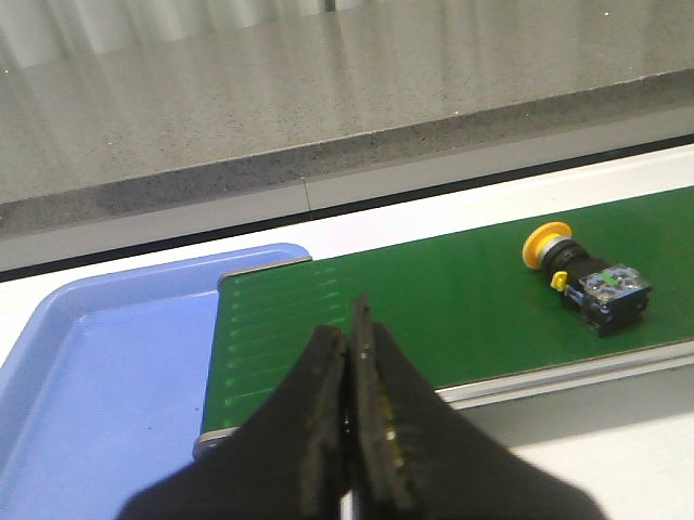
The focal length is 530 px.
Is it the case that the point at (247, 113) lies farther from the camera than the point at (643, 288)?
A) Yes
B) No
Answer:
A) Yes
From where the camera sits, does the point at (665, 24) lie nearer than the point at (299, 184)?
A) Yes
B) No
Answer:
B) No
Quick one: depth of the point at (222, 443)?
A) 2.7 in
B) 12.3 in
C) 5.8 in
D) 26.1 in
Answer:
A) 2.7 in
camera distance: the point at (460, 434) less than the point at (586, 347)?
A) No
B) Yes
Answer:
B) Yes
How far from the point at (247, 113) is the point at (299, 184)?
A) 5.8 in
B) 10.8 in
C) 20.0 in
D) 37.1 in
Answer:
A) 5.8 in
Give me the direct distance from the point at (222, 443) to the point at (643, 288).
A) 24.5 in
B) 6.1 in
C) 3.0 in
D) 12.2 in
Answer:
D) 12.2 in
From the point at (586, 347), how far is the point at (460, 434)?
A) 22.2 in
B) 11.3 in
C) 5.7 in
Answer:
B) 11.3 in
